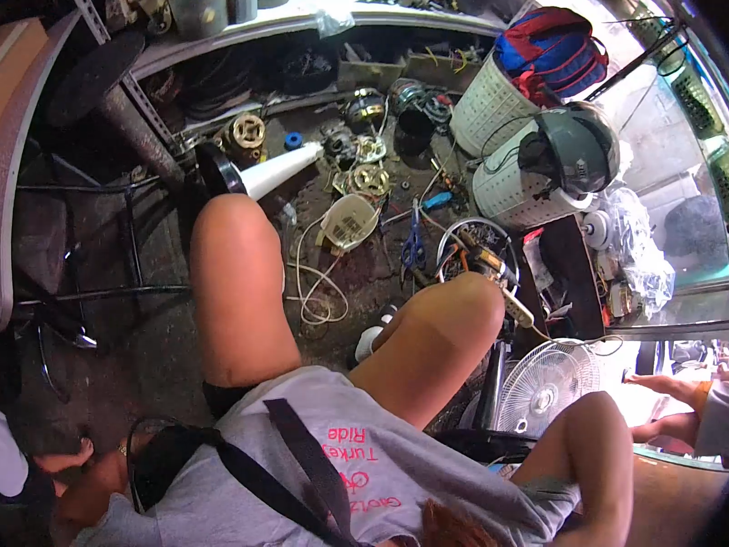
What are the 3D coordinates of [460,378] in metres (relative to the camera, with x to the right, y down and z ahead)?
(0.150, 0.162, 0.398)

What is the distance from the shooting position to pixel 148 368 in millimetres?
658

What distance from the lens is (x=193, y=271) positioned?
0.32 m

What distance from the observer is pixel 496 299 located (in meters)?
0.37

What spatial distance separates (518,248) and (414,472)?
2.586ft

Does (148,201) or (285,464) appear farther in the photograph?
(148,201)

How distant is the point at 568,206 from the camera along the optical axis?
0.59 meters

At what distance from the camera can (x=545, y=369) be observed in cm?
74.6

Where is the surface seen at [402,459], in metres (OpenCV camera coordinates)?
(0.038, 0.174, 0.220)

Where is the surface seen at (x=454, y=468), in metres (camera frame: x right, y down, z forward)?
(0.085, 0.176, 0.202)

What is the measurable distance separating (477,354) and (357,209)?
547 millimetres

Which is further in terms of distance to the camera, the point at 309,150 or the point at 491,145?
the point at 491,145

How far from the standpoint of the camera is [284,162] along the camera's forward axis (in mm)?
676

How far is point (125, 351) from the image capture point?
2.146ft

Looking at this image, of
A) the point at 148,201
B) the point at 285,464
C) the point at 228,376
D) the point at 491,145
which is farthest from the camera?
the point at 491,145

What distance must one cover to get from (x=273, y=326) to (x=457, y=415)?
0.67m

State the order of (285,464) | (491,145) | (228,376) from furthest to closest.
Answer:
(491,145), (228,376), (285,464)

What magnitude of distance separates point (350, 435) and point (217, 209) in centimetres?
27.9

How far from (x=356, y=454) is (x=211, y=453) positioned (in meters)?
0.13

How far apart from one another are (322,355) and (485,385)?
46.9 cm

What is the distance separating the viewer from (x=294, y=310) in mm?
750

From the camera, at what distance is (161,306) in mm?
676

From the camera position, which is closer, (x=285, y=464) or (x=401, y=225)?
(x=285, y=464)
